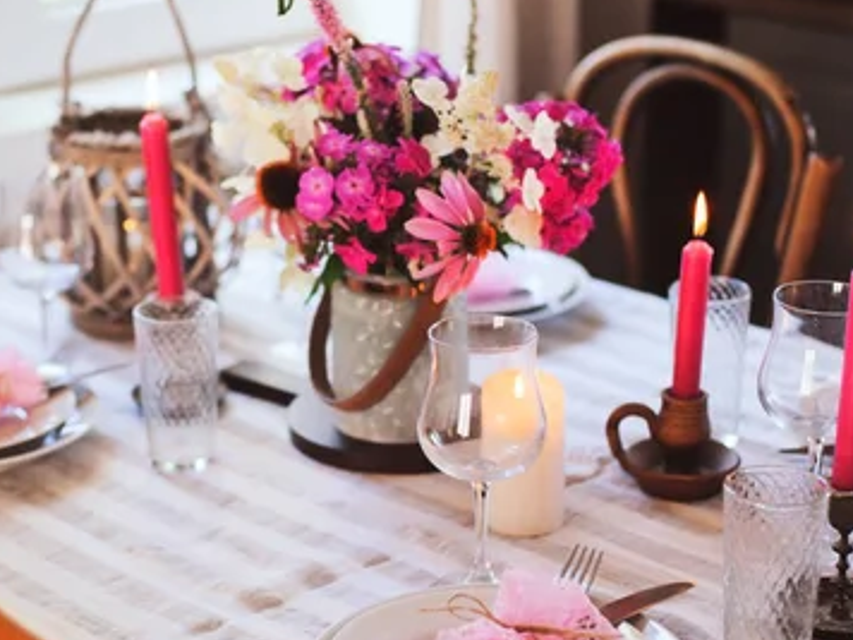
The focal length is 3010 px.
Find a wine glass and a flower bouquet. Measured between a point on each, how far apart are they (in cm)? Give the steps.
Wine glass: pixel (482, 411), depth ≈ 224.2 cm
Flower bouquet: pixel (396, 188), depth ≈ 239.9 cm
Offset across the image ≈ 18.5 cm
Depth offset = 239.9 − 224.2 = 15.7 cm
Straight-line distance = √(offset across the image² + depth offset²) = √(18.5² + 15.7²) = 24.3 cm
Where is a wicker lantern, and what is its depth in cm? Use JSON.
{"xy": [128, 190], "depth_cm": 282.9}
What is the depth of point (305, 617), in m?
2.254
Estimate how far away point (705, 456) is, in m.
2.446
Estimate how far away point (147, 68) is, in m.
3.563
